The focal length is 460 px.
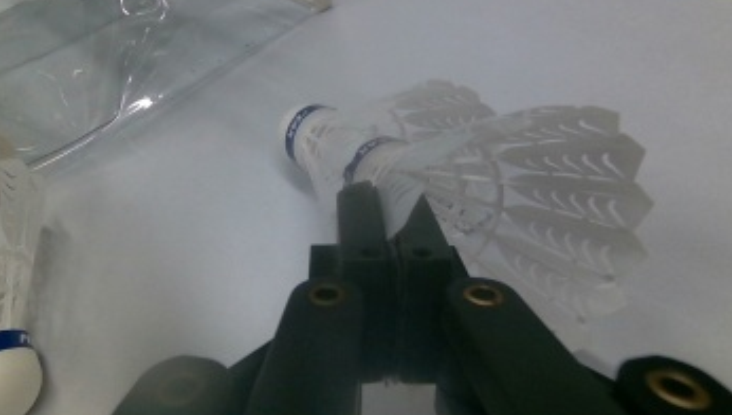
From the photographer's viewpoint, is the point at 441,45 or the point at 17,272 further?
the point at 441,45

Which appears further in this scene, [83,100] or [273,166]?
[83,100]

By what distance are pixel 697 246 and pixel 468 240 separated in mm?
77

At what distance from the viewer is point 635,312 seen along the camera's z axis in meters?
0.13

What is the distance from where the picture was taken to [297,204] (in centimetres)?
17.4

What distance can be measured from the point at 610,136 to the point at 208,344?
126mm

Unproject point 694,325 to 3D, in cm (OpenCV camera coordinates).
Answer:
(9.1, 3.2, 13.4)

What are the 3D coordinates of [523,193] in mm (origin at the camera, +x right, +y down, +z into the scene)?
(41, -4, 124)

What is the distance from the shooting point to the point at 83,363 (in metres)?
0.14

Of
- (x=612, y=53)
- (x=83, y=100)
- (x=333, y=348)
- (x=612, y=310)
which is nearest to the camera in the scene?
(x=333, y=348)

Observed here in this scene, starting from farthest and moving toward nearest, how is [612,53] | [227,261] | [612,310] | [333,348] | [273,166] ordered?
[612,53], [273,166], [227,261], [612,310], [333,348]

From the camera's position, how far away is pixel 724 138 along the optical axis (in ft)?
0.57

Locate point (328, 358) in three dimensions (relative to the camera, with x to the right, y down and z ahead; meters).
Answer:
(-0.005, 0.020, 0.061)

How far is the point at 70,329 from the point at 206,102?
0.12m

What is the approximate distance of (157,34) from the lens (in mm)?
263

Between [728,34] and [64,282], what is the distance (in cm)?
29.4

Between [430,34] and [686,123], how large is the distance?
0.387ft

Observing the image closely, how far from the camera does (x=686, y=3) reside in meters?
0.23

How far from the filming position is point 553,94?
0.649 ft

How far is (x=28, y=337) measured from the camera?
0.14 m

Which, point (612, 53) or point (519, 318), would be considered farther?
point (612, 53)

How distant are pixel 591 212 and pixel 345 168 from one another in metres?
0.07

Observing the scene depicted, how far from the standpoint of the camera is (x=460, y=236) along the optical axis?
12.9cm
